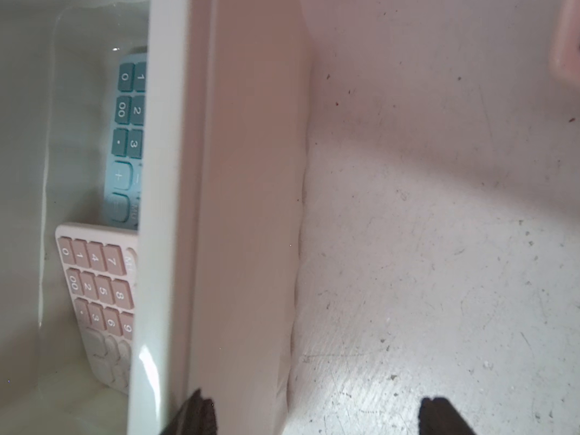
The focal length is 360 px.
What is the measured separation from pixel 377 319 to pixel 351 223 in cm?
5.6

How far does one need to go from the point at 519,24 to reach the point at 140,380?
0.730 ft

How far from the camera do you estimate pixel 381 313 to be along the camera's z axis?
8.43 inches

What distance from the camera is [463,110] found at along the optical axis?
0.192 meters

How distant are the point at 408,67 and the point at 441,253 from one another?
0.101 m

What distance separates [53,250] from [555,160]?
1.068 ft

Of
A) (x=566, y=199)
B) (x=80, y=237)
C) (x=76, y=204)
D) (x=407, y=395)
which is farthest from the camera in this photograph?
(x=76, y=204)

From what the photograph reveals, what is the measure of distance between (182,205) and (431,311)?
0.533 ft

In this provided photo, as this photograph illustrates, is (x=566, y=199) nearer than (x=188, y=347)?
No

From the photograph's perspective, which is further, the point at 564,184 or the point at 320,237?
the point at 320,237

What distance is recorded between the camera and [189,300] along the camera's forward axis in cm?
9.7

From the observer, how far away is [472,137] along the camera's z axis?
190mm

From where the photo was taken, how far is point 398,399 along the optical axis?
21.1cm

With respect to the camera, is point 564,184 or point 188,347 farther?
point 564,184

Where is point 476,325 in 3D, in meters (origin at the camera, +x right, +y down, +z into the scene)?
(0.103, 0.055, 0.192)

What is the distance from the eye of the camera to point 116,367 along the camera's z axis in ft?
0.892

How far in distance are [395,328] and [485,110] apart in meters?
0.125

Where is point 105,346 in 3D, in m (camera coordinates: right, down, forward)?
(-0.128, 0.084, 0.272)

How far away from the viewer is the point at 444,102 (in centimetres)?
19.6

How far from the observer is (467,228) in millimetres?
193

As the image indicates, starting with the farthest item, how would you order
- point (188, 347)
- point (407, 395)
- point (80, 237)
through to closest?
point (80, 237) → point (407, 395) → point (188, 347)

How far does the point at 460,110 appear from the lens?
0.192 meters

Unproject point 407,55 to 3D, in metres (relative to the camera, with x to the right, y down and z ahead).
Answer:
(0.068, -0.087, 0.203)
